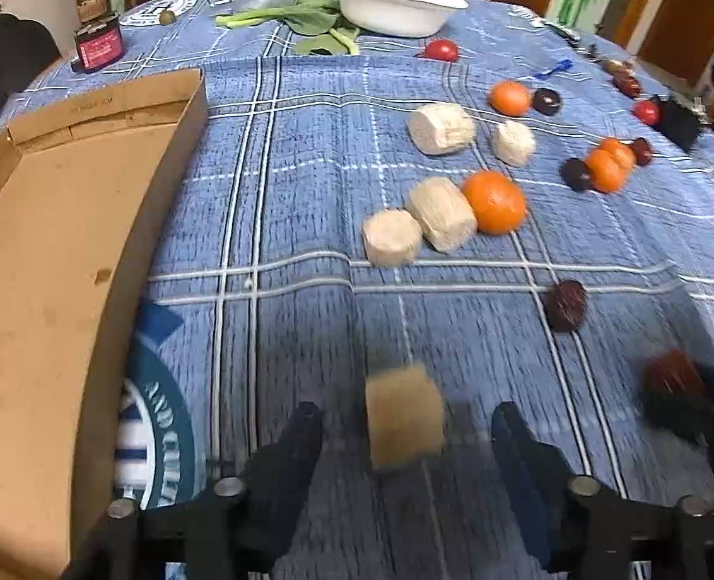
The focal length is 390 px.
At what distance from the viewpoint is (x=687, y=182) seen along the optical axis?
255 mm

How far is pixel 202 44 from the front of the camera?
0.333 metres

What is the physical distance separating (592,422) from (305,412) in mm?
125

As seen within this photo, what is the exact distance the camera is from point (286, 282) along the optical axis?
0.569ft

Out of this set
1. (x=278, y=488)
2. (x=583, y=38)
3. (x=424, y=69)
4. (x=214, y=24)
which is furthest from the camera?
(x=583, y=38)

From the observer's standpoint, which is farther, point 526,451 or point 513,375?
point 513,375

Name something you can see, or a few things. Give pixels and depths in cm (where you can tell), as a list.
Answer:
- beige chunk [403, 417]: 11.9 cm
- cardboard tray [18, 287]

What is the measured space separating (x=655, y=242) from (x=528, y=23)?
44.7cm

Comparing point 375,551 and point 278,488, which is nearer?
point 278,488

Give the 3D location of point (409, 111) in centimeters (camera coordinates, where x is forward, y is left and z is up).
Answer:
(25.8, -3.4, 13.0)

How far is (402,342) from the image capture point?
16.1 centimetres

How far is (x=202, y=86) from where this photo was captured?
0.702 feet

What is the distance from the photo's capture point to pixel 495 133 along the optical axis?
0.232 metres

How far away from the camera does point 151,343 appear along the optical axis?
6.08 inches

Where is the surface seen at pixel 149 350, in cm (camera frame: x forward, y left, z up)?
(15.3, 9.3, -2.5)

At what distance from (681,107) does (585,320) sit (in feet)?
1.040

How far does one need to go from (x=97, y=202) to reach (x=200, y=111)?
0.287 ft

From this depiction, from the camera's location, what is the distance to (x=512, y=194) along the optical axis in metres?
0.181
